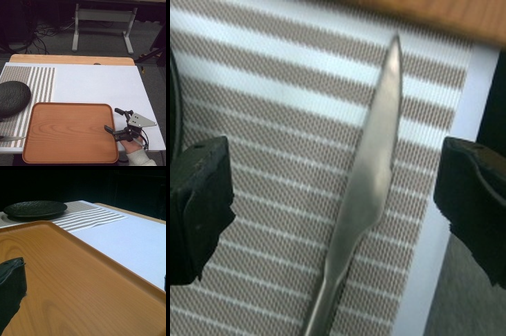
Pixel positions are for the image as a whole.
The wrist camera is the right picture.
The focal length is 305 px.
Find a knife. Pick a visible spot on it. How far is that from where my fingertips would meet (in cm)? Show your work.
Where the fingertips would meet: pixel (340, 173), depth ≈ 11.2 cm
Knife: pixel (366, 189), depth ≈ 15.4 cm
Ahead = object depth − fingertip depth = 15.4 − 11.2 = 4.2 cm
Right of the fingertips ≈ 1.7 cm
Down from the fingertips ≈ 0.9 cm
Total distance = √(ahead² + right² + down²) = √(4.2² + 1.7² + 0.9²) = 4.6 cm
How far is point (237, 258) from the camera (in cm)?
15.5
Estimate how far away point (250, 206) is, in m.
0.157
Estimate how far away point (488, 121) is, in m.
0.156
